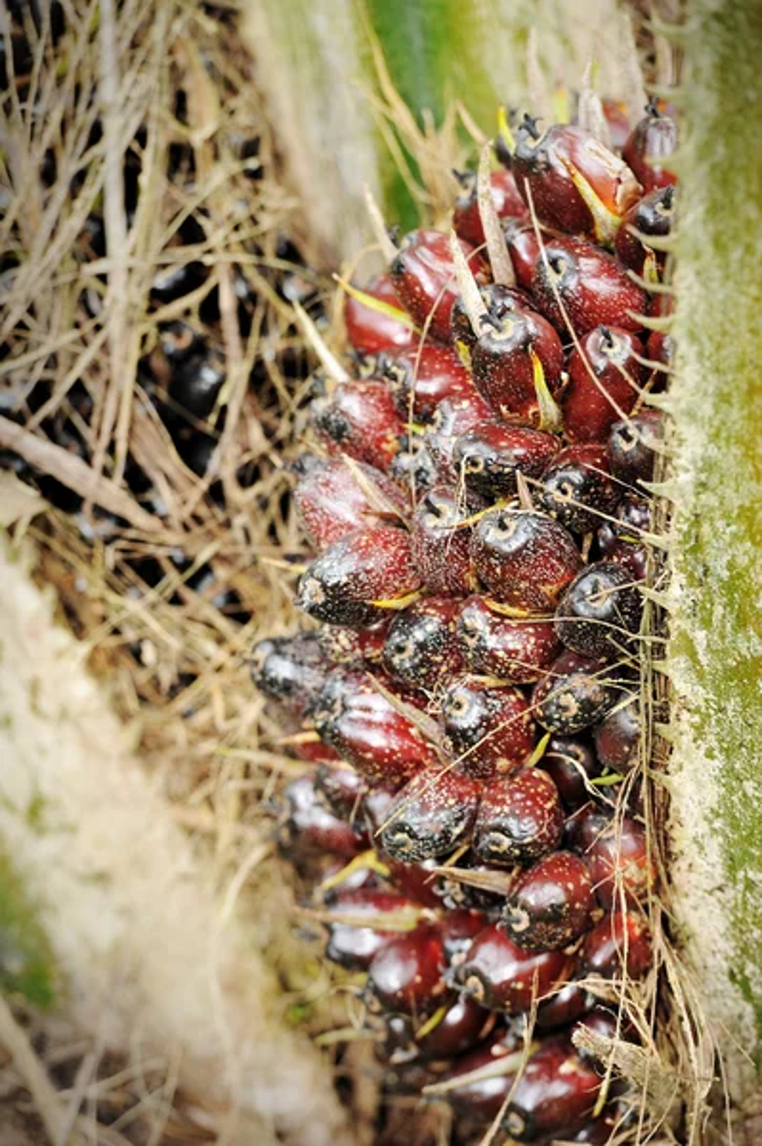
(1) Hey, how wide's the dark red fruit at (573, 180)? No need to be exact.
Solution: About 3 centimeters
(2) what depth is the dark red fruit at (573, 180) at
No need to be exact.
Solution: About 46 centimeters
